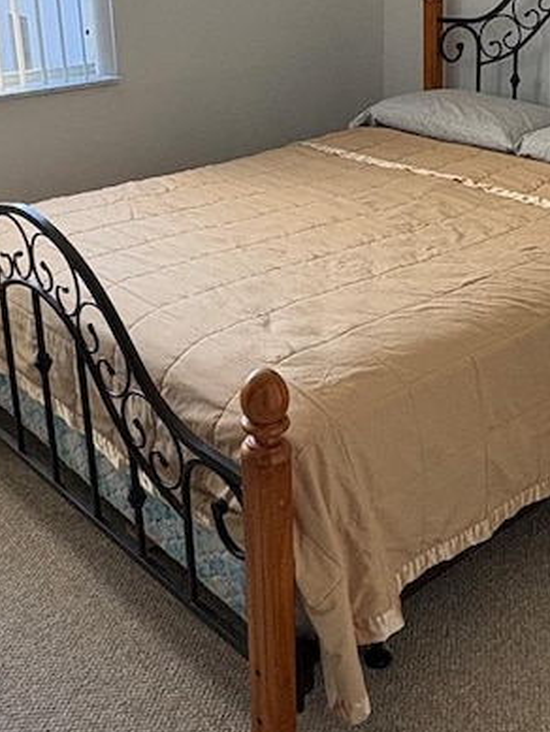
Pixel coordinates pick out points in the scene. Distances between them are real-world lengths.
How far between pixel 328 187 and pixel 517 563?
1310 millimetres

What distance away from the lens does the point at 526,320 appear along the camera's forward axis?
2.11 m

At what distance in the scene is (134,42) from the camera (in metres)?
3.46

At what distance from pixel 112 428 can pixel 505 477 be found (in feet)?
2.84

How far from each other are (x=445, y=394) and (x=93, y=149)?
6.82ft

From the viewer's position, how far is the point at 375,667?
2101 mm

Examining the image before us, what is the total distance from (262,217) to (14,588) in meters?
1.18

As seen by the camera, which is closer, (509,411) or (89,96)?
(509,411)

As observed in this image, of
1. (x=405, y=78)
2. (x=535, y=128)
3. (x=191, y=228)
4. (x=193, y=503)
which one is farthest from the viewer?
(x=405, y=78)

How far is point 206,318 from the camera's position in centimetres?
213

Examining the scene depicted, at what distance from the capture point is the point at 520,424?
208 cm

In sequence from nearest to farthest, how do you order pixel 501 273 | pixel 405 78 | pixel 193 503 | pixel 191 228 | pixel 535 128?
pixel 193 503 < pixel 501 273 < pixel 191 228 < pixel 535 128 < pixel 405 78

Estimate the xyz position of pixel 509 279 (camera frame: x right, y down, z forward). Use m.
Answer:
(0.56, -0.21, 2.25)

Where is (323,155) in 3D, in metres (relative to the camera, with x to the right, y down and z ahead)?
(0.18, -0.78, 3.43)

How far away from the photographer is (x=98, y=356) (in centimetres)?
215

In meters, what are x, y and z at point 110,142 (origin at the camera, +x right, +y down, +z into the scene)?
(-0.63, -0.85, 3.55)

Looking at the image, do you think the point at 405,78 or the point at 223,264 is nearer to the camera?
the point at 223,264

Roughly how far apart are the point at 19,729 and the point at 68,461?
664mm

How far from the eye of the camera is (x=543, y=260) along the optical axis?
2356 mm

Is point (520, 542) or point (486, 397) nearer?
point (486, 397)

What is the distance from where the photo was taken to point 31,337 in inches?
95.4

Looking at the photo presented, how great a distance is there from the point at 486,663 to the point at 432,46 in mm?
2647

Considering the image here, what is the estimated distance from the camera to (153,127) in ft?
11.9
